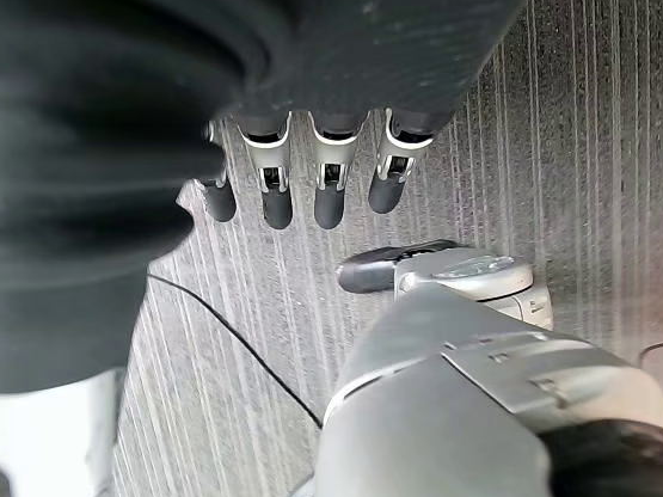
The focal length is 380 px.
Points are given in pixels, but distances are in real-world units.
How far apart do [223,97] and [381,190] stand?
0.136 metres

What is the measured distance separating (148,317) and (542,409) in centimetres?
71.6

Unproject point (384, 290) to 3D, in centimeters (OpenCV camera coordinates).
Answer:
(8.6, 7.2, 62.2)

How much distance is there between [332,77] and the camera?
0.076 metres

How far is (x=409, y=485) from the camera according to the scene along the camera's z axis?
8.5cm

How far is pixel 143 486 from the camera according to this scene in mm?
750

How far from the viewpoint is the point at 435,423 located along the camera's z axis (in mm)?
94

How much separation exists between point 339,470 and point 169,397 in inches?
28.87

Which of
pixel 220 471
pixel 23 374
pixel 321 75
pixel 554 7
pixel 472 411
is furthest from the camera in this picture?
pixel 220 471

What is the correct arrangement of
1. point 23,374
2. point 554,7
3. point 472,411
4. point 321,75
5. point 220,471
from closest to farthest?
point 23,374, point 321,75, point 472,411, point 554,7, point 220,471

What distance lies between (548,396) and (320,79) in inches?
3.86

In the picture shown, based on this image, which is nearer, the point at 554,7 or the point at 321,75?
the point at 321,75

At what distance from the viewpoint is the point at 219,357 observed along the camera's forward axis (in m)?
0.684

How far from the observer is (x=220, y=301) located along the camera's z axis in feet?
2.177

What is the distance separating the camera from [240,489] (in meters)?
0.728

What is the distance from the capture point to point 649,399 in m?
0.144

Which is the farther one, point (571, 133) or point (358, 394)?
point (571, 133)

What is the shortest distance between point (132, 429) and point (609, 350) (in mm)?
890

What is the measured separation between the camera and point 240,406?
697 mm

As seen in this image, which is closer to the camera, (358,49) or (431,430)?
(358,49)

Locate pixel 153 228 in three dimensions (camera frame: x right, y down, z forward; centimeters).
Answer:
(-3.0, -0.3, 6.2)

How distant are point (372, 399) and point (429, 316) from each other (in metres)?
0.090

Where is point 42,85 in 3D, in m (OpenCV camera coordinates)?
(-0.029, -0.016, 0.036)
